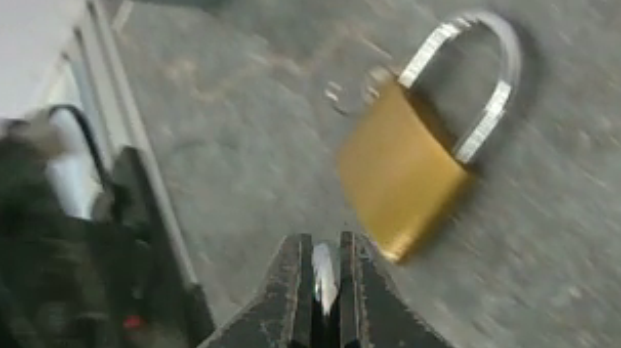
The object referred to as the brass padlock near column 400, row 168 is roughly 10.1 cm long.
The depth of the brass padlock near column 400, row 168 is 32.2 cm.
